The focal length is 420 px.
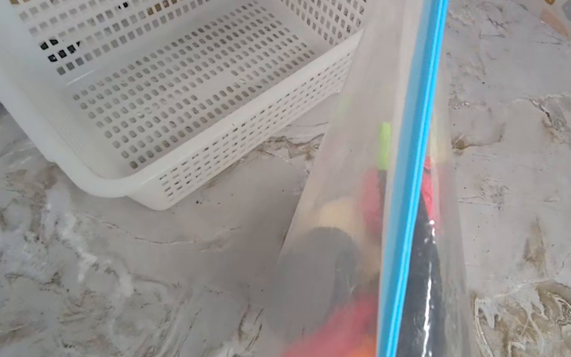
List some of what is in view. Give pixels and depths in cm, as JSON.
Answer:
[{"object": "white perforated plastic basket", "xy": [163, 49], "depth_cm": 56.8}]

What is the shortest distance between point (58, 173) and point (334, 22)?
0.338m

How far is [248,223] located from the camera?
442 mm

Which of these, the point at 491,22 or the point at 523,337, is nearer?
the point at 523,337

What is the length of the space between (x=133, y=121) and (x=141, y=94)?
0.036m

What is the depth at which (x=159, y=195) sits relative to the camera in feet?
1.351

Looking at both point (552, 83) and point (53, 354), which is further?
point (552, 83)

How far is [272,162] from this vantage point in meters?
0.479

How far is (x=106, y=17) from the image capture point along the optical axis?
533 millimetres

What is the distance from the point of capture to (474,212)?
1.425ft

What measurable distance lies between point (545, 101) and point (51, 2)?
0.571 m

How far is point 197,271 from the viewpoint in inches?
16.46

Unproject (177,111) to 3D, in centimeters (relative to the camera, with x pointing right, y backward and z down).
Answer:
(-11.6, -51.5, -6.7)

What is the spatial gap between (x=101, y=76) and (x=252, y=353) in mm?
351

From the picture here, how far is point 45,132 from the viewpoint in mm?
372

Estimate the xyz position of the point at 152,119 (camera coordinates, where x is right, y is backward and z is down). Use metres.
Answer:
(-0.140, -0.510, -0.057)

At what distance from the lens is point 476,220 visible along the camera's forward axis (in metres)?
0.428

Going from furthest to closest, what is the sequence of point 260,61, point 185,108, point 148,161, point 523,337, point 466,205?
point 260,61
point 185,108
point 148,161
point 466,205
point 523,337
